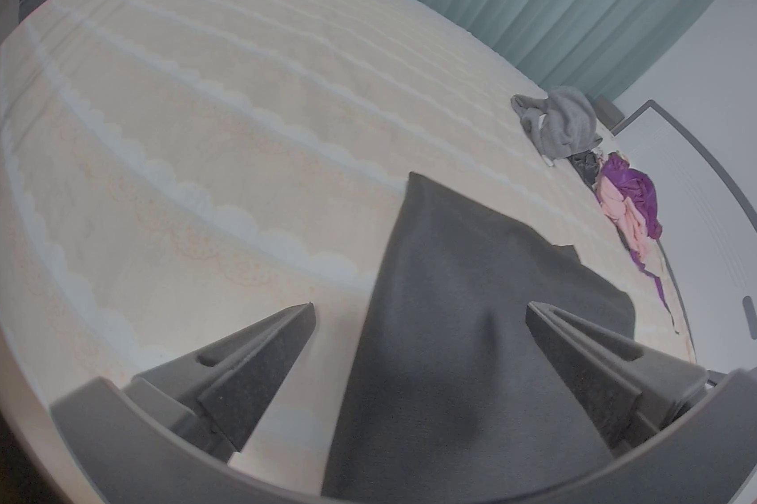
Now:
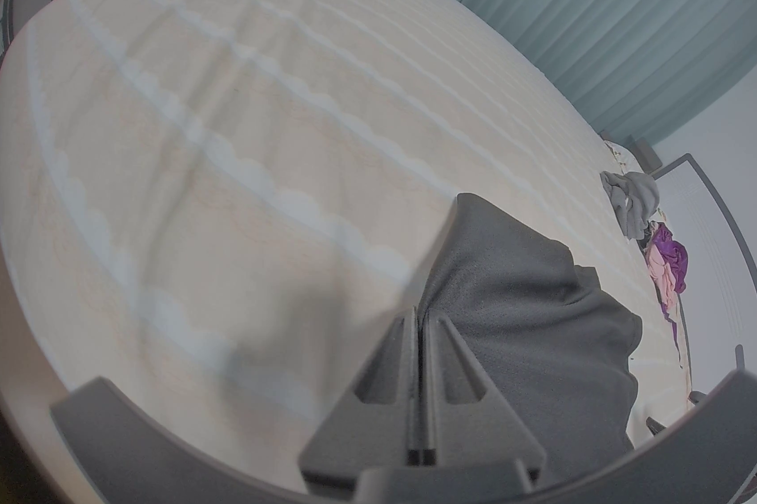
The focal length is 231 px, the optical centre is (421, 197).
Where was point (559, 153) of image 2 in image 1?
[412, 57]
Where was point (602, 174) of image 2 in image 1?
[514, 99]
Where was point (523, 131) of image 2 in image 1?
[335, 30]
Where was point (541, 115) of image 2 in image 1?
[408, 35]
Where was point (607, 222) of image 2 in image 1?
[495, 129]
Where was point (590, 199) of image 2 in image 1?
[458, 99]
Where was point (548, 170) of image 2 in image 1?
[355, 55]
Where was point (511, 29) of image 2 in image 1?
out of view
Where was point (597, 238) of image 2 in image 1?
[446, 127]
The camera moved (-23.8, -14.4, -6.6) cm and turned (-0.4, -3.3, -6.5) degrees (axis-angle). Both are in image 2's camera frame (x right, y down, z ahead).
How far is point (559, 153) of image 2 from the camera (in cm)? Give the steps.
Same point in image 1: (412, 57)
Lens distortion: too large to triangulate
Estimated depth ≈ 40.5 cm
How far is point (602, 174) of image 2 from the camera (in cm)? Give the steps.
Same point in image 1: (514, 99)
Lens distortion: too large to triangulate
Estimated depth ≈ 54.3 cm
